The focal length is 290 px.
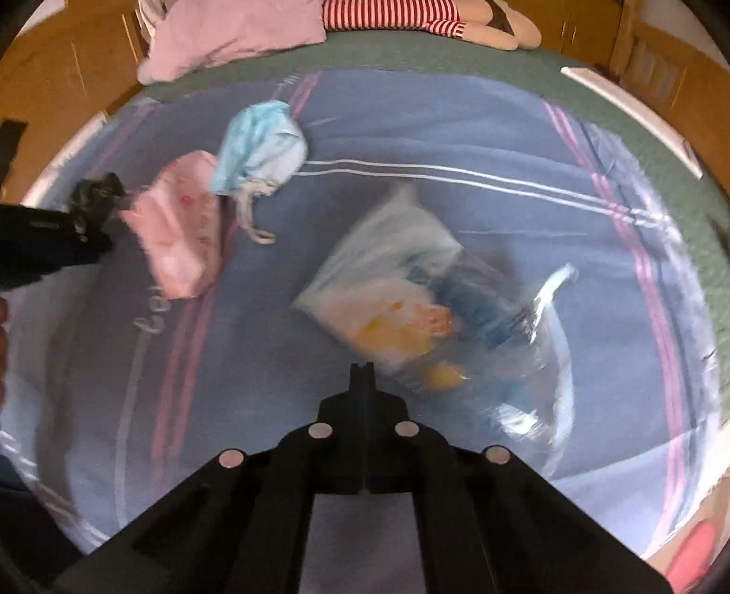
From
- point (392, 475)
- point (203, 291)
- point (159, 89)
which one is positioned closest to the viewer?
point (392, 475)

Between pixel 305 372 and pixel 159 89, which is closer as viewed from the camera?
pixel 305 372

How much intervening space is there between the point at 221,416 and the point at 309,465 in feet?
0.28

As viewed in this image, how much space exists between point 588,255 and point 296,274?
20.6 cm

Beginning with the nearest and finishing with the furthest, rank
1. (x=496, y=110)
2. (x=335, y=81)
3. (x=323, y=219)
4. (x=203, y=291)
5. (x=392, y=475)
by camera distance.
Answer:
1. (x=392, y=475)
2. (x=203, y=291)
3. (x=323, y=219)
4. (x=496, y=110)
5. (x=335, y=81)

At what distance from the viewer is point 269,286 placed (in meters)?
0.16

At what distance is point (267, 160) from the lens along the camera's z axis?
0.605ft

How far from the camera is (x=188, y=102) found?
1.146ft

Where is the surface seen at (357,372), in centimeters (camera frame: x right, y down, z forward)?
(-0.3, 3.1, 11.5)

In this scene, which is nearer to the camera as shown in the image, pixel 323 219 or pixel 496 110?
pixel 323 219

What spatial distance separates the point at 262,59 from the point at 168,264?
0.62 meters

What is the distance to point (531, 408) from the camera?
123mm

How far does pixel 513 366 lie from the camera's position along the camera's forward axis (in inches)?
5.28

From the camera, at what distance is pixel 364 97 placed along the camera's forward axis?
285 millimetres

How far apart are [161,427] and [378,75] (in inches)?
18.34

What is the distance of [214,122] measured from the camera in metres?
0.28

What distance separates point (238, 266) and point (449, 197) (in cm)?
15.0

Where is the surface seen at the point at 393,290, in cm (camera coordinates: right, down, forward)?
(1.3, -0.3, 14.0)

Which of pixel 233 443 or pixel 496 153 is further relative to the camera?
pixel 496 153

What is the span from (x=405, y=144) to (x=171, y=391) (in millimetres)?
255

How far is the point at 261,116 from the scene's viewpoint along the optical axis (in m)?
0.17

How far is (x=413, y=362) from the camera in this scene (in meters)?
0.13

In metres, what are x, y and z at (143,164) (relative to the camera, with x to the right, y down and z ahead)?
(-0.274, -0.164, 0.255)
